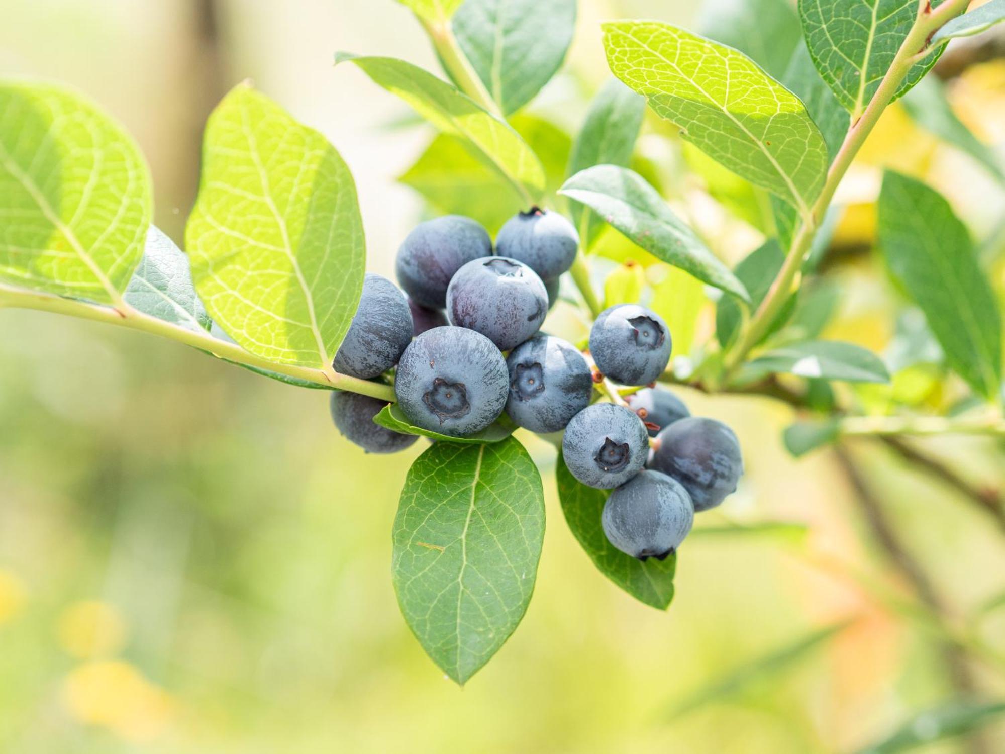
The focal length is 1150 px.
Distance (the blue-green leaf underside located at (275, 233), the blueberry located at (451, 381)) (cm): 3.2
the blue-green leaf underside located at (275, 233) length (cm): 3.7
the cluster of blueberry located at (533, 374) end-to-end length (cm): 6.3
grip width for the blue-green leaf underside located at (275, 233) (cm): 2.3
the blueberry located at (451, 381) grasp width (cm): 1.6
